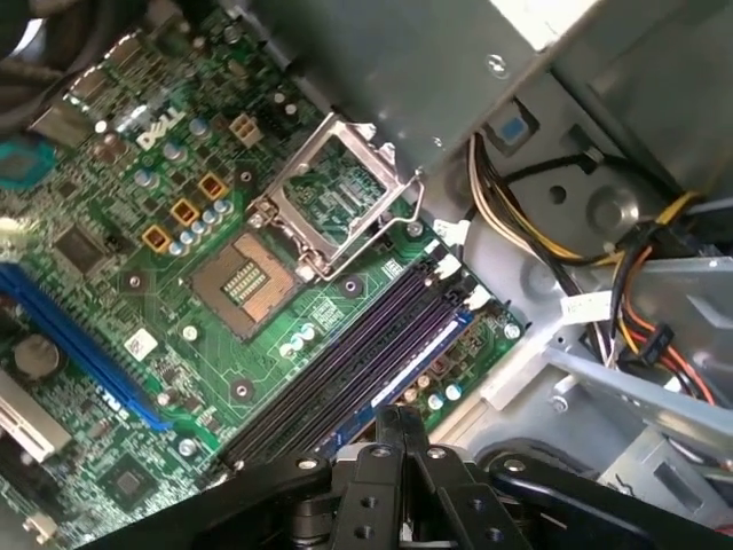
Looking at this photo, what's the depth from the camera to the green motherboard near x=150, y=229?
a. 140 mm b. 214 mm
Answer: b. 214 mm
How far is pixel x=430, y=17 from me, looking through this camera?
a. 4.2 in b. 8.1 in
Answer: a. 4.2 in
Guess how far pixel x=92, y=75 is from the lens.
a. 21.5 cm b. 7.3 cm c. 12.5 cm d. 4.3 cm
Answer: a. 21.5 cm
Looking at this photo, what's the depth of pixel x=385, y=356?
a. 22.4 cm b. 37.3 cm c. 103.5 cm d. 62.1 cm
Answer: a. 22.4 cm
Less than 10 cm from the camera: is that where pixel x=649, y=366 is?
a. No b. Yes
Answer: a. No
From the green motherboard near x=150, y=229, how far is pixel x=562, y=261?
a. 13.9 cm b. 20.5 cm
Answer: b. 20.5 cm
